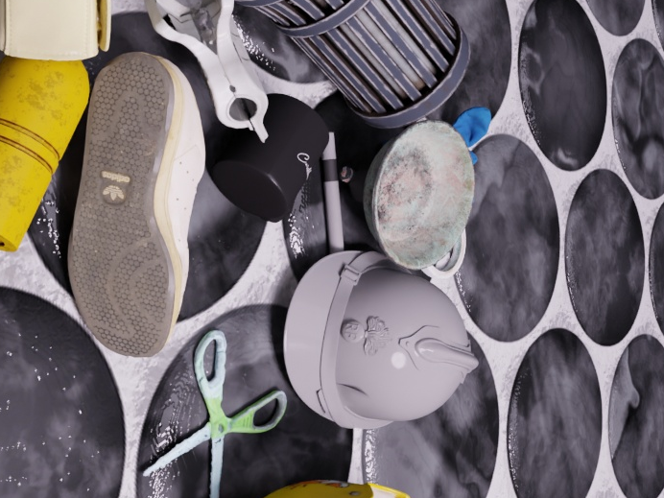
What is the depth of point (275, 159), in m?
0.782
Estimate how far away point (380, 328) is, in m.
0.832
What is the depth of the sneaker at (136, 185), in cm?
71.3
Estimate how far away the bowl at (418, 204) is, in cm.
92.3
